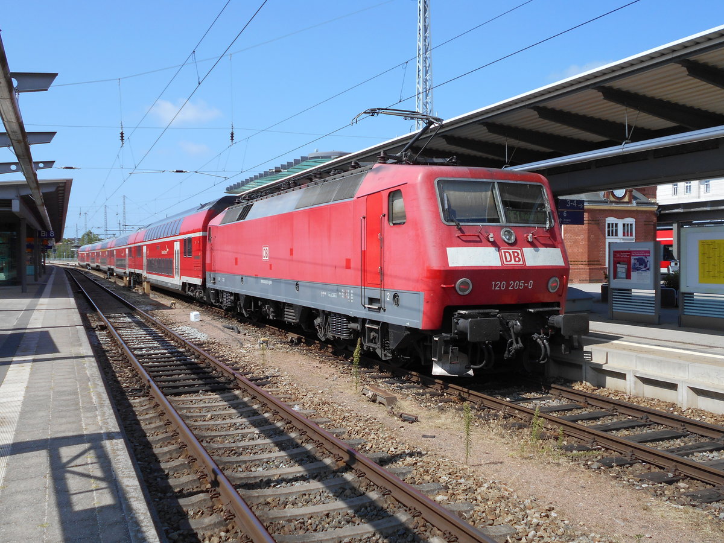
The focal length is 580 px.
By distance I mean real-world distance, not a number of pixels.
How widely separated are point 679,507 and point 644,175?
8.73m

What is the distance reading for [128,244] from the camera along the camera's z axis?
37.6 m

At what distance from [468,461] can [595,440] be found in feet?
5.38

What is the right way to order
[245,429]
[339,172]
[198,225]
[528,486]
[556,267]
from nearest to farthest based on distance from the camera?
[528,486]
[245,429]
[556,267]
[339,172]
[198,225]

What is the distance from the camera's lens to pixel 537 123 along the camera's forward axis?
12219mm

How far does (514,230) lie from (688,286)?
5.63 meters

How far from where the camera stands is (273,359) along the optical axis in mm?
11734

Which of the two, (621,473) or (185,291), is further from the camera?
(185,291)

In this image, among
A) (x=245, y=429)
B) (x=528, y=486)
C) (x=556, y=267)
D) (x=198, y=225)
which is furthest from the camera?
(x=198, y=225)

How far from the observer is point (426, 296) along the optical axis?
804 cm

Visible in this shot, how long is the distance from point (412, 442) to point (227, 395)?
3462mm

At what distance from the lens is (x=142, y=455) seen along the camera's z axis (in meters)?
6.30

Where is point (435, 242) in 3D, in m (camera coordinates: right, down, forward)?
(1.02, -0.41, 8.02)

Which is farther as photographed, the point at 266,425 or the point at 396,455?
the point at 266,425

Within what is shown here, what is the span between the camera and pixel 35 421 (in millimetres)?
6566

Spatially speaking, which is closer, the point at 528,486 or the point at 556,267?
the point at 528,486

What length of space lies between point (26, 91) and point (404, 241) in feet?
20.3

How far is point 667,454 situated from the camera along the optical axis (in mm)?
5859

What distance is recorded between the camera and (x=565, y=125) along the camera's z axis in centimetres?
1175

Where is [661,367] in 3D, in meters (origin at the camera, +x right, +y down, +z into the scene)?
(4.37, 1.40, 8.41)

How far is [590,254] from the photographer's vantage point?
30500 mm

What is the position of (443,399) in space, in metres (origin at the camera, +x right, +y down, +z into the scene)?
(1.19, 1.85, 8.38)

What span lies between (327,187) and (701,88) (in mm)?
6753
